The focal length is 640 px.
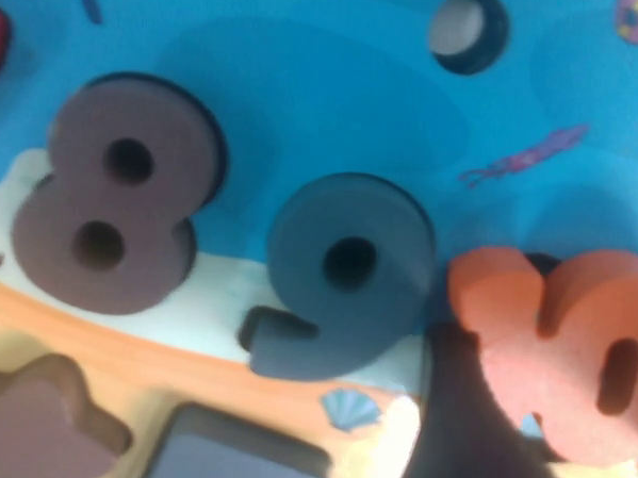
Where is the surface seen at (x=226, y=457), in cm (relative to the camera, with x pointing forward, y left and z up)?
(12.4, 1.8, -4.2)

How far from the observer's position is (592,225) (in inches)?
4.58

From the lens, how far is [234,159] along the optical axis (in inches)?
4.31

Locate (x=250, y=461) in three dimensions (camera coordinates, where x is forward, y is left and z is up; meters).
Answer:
(0.125, 0.013, -0.043)

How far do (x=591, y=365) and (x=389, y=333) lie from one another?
0.036 m

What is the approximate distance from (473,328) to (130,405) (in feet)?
0.223

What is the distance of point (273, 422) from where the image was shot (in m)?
0.130

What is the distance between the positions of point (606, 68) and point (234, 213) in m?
0.066

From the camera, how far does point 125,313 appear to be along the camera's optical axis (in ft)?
0.367

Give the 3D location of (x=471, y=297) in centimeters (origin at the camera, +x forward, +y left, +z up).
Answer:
(11.0, -2.6, -1.0)

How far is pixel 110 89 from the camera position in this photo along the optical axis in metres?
0.099

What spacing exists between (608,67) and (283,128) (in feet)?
0.177

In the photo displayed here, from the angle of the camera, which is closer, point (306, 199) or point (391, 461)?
point (306, 199)

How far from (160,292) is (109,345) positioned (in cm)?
2.1

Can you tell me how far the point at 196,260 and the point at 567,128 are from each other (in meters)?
0.068

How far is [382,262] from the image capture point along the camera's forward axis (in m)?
0.111

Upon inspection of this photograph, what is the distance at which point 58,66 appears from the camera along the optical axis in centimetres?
10.3

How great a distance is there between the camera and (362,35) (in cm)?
10.3

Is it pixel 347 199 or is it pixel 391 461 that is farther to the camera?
pixel 391 461

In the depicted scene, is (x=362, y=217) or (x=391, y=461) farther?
(x=391, y=461)

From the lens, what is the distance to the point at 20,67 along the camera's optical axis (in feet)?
0.339
